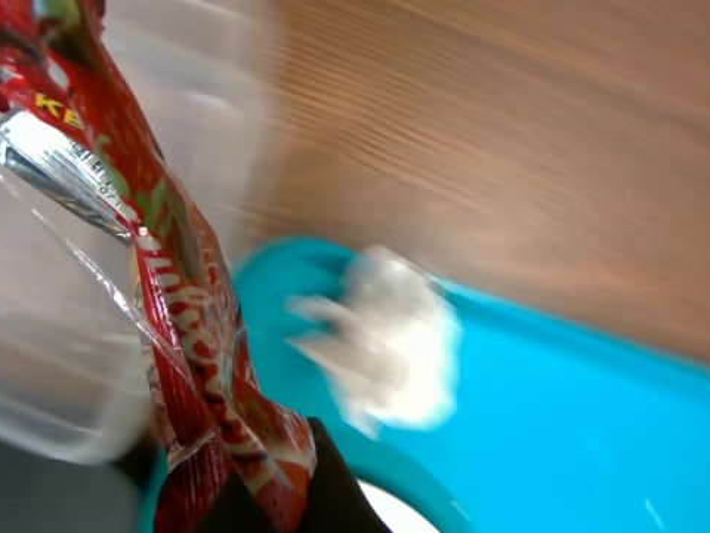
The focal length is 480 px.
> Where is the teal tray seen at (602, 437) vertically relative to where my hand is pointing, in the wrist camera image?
12.3 centimeters down.
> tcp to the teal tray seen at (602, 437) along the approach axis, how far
12.1 centimeters.
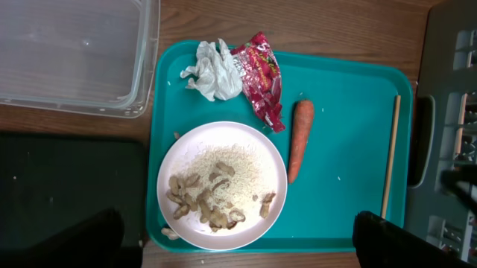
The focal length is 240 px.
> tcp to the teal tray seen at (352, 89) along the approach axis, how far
32.1 centimeters.
